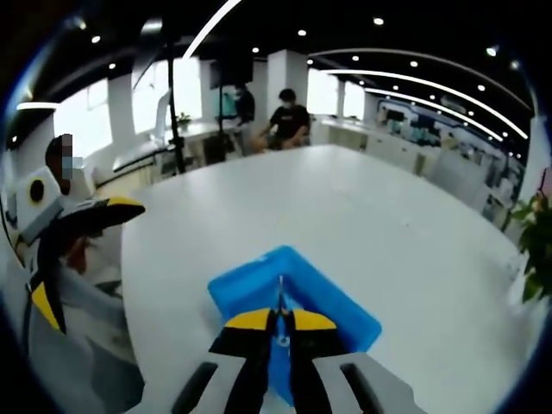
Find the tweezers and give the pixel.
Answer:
(280,292)

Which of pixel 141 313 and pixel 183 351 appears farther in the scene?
pixel 141 313

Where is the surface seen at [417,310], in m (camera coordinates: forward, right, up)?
(0.200, 0.221, -0.143)

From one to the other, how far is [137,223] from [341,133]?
3180 mm

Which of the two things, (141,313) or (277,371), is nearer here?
(277,371)

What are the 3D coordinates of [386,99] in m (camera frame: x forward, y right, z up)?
(4.143, 3.488, 3.878)

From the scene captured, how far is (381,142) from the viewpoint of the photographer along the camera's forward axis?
204.1 centimetres

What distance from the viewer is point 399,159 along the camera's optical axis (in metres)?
1.915

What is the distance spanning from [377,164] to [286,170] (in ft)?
1.692

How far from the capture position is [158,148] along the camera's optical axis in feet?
1.991

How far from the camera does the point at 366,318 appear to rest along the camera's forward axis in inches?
6.24

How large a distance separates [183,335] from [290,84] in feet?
12.899

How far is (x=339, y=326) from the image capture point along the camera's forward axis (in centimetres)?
19.4

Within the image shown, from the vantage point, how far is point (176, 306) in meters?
0.211

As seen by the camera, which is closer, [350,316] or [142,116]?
[350,316]

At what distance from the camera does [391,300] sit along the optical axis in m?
0.224

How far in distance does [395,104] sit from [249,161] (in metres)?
5.920

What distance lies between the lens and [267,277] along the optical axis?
0.249m
